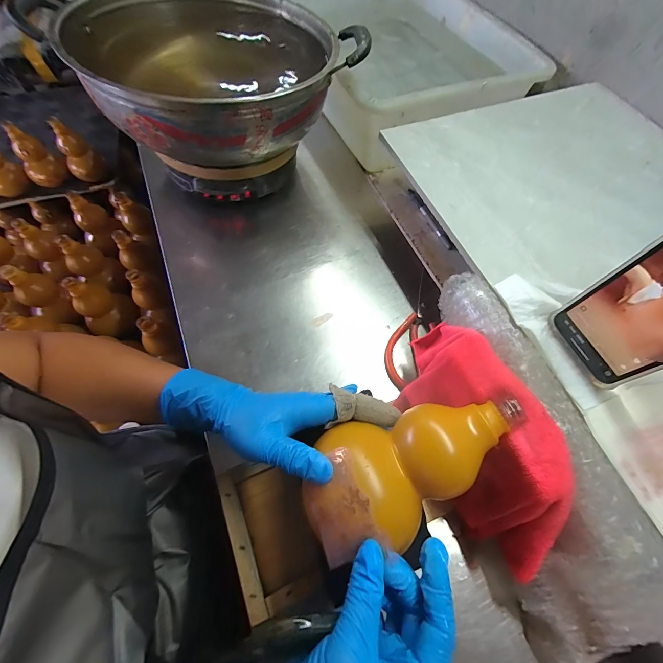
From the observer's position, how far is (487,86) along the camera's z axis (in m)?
0.518

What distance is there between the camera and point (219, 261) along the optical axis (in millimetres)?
503

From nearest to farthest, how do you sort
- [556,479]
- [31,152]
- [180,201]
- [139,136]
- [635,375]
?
[556,479] < [635,375] < [139,136] < [180,201] < [31,152]

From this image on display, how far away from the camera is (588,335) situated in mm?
278

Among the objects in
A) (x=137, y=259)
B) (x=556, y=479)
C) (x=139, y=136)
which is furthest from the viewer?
(x=137, y=259)

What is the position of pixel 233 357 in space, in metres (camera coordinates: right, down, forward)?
(-0.119, 0.030, 0.409)

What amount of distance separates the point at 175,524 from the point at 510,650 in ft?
1.084

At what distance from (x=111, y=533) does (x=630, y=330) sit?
39.8 cm

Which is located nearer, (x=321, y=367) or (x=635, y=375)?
(x=635, y=375)

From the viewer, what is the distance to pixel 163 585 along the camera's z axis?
30.7 cm

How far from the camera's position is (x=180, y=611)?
1.010 ft

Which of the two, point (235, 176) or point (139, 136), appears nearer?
point (139, 136)

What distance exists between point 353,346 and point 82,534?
0.987ft

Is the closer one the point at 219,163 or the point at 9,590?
the point at 9,590

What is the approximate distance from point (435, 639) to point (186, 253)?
0.510m

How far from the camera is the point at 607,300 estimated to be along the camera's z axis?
256 mm

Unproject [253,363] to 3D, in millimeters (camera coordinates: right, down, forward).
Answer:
(-95, 38, 409)

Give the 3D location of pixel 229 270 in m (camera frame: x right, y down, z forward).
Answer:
(-0.151, -0.093, 0.489)

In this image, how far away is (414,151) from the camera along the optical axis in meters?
0.419

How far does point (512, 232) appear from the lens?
1.204ft

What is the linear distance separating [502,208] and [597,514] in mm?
319

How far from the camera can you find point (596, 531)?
232mm

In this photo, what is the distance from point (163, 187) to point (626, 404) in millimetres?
697
